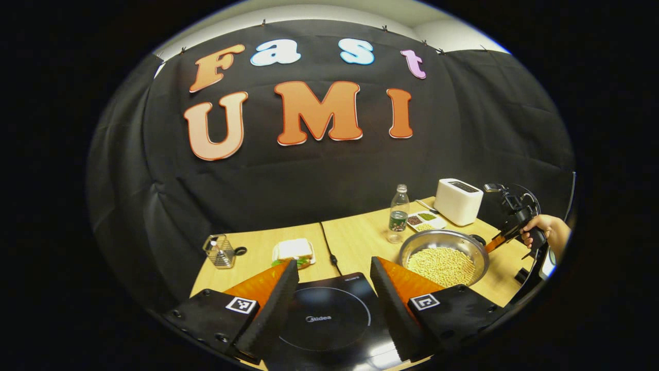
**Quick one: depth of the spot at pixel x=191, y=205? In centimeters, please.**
56.4 cm

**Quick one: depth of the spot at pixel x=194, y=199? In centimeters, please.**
56.7 cm

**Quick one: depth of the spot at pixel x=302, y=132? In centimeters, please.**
57.4 cm

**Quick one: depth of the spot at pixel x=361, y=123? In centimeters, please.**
61.6 cm

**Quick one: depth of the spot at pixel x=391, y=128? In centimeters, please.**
65.8 cm

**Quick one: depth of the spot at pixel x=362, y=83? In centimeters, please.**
54.8 cm

